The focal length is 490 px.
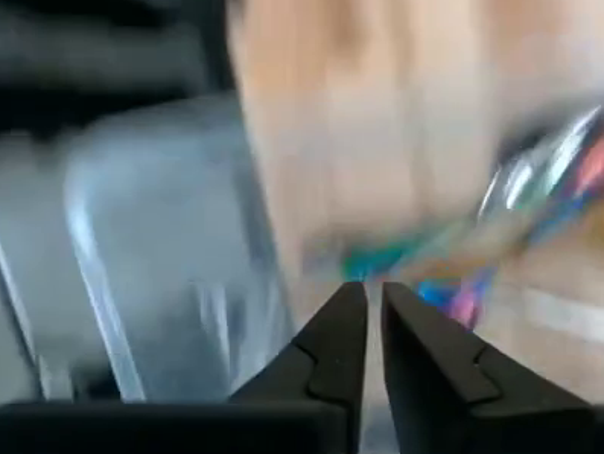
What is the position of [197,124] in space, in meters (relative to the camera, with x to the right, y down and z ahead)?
(-0.066, -0.065, 0.318)

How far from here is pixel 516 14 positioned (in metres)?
0.232

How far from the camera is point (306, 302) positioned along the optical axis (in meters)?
0.328

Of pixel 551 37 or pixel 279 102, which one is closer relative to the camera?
pixel 551 37

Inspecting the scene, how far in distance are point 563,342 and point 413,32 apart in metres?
0.191

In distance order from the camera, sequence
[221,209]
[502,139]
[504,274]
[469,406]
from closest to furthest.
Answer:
1. [469,406]
2. [502,139]
3. [504,274]
4. [221,209]

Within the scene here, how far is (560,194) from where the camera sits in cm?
24.6

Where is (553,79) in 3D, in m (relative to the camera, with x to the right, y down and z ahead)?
(0.123, -0.072, 0.235)

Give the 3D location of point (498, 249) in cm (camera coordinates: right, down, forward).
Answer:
(10.9, 1.2, 27.0)

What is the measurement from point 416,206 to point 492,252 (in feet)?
0.161

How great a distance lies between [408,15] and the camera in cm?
25.0

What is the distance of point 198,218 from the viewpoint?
34.1 cm

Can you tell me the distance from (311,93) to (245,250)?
0.370ft

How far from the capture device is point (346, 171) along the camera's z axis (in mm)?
290

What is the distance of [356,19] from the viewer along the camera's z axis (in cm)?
26.0

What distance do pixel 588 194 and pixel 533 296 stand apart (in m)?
0.066

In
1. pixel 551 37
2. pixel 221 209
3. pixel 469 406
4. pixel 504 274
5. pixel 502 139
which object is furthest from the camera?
pixel 221 209

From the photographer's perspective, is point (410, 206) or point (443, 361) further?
point (410, 206)

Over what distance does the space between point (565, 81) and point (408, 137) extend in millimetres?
82

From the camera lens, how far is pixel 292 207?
310 mm

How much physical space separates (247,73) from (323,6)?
5.9cm

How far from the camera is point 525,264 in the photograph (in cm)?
26.8
